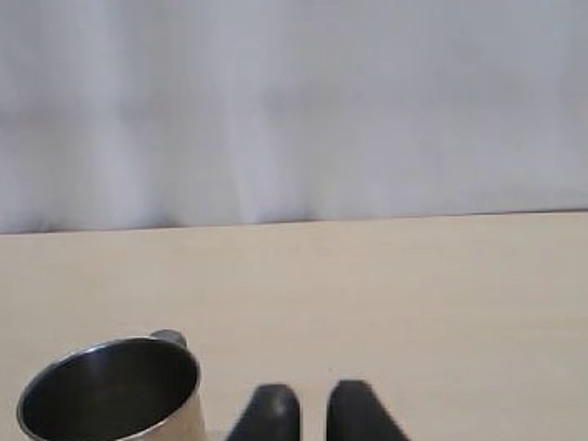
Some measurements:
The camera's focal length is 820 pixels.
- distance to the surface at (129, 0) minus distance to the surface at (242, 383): 146 millimeters
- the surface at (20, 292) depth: 640 millimeters
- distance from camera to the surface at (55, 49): 671 millimeters
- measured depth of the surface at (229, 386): 502 millimeters
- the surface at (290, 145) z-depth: 698 millimeters
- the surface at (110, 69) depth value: 676 millimeters
